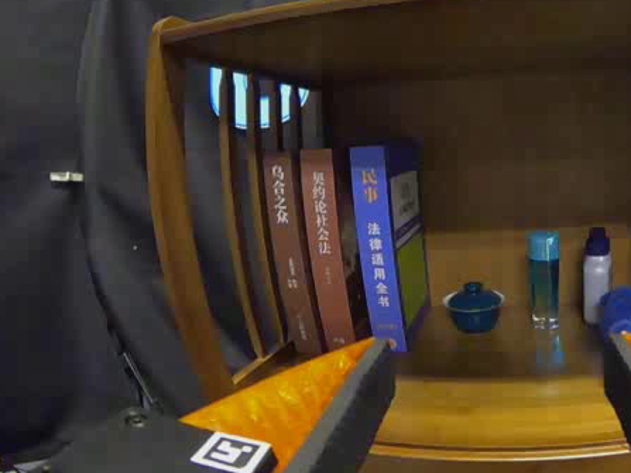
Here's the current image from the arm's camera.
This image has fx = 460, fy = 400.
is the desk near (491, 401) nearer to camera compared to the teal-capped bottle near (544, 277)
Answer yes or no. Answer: Yes.
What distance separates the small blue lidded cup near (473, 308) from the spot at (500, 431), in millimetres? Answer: Somewhere around 246 millimetres.
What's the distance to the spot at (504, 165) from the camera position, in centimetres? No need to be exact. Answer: The depth is 63 centimetres.
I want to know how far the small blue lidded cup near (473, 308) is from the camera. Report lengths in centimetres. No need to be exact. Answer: I'd say 57 centimetres.
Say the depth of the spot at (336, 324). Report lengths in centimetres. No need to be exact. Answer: It's about 57 centimetres away.
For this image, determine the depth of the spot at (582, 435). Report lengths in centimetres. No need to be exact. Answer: I'd estimate 31 centimetres.
